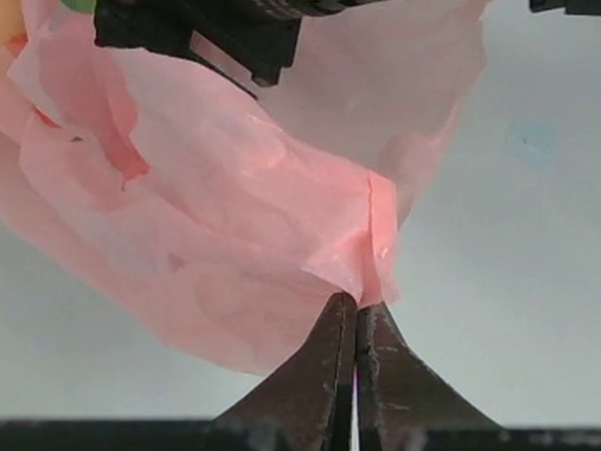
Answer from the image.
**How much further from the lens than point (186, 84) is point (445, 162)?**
24.4 cm

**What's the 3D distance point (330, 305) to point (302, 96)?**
29.0 cm

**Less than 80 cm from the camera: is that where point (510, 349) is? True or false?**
true

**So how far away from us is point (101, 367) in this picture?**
37.2 cm

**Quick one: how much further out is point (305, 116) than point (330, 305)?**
27.4 cm

